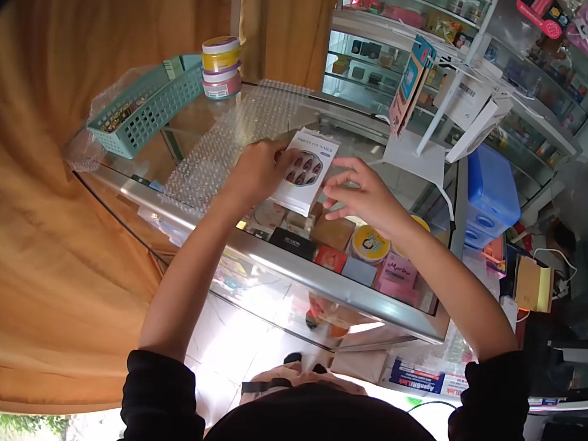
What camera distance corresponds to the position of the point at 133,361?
0.694ft

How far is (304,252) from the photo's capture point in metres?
0.508

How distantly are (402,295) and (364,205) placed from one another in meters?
0.234

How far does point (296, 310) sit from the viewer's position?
1273 millimetres

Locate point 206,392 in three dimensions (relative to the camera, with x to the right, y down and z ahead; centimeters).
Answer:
(-47.6, 88.5, 104.2)

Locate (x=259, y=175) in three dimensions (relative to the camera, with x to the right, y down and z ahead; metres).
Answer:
(-0.041, -0.055, 0.298)

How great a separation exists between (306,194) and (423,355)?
0.375 m

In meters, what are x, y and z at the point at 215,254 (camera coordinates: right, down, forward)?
(-0.088, 0.037, 0.271)

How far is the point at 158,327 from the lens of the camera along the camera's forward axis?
238 millimetres

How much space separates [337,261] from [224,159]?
290 millimetres

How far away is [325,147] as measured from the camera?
0.369 m

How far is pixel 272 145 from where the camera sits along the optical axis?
12.94 inches

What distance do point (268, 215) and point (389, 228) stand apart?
1.153 feet

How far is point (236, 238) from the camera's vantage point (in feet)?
1.144

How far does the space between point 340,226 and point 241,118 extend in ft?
1.013

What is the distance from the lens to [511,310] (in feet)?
1.436

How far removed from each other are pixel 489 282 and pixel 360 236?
0.362 metres

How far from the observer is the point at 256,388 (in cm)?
39.8
